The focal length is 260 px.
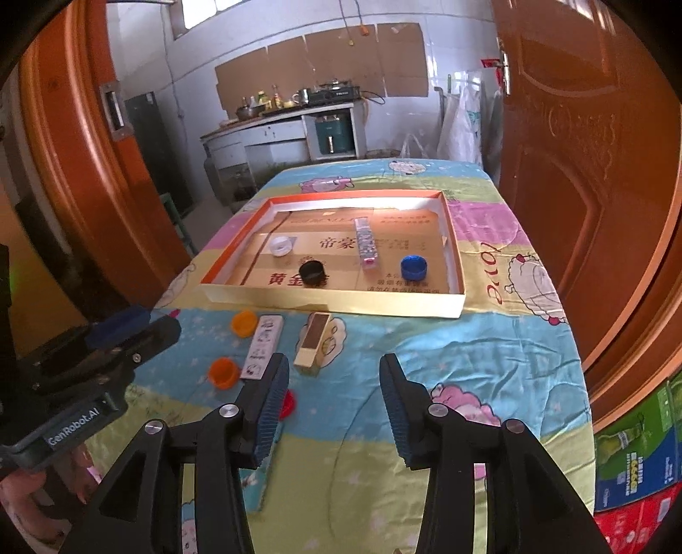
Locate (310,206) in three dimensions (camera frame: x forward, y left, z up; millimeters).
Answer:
(440, 45, 148)

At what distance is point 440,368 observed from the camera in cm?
20.5

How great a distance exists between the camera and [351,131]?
1.538 meters

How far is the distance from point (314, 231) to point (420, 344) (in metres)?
0.230

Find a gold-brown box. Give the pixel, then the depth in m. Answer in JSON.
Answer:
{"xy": [313, 345], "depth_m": 0.227}

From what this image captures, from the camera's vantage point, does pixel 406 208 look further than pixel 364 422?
Yes

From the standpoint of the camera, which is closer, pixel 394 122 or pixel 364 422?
pixel 364 422

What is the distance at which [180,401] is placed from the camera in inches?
8.54

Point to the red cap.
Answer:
[287,403]

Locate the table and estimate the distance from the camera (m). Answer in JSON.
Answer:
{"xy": [532, 362], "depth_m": 0.186}

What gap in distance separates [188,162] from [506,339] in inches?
122.60

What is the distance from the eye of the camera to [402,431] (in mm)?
75

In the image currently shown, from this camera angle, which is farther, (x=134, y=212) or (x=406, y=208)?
(x=406, y=208)

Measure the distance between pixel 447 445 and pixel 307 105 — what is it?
1.829m

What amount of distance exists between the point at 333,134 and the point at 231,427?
1.875 m

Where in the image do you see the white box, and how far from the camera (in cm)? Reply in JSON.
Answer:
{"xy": [262, 347], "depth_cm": 24.2}

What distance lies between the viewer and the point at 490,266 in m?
0.282

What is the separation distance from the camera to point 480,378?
0.190 m

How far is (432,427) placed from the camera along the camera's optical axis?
7.1cm

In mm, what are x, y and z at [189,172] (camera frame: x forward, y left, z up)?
(2378, 1630, 1330)

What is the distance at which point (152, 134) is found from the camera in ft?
5.858
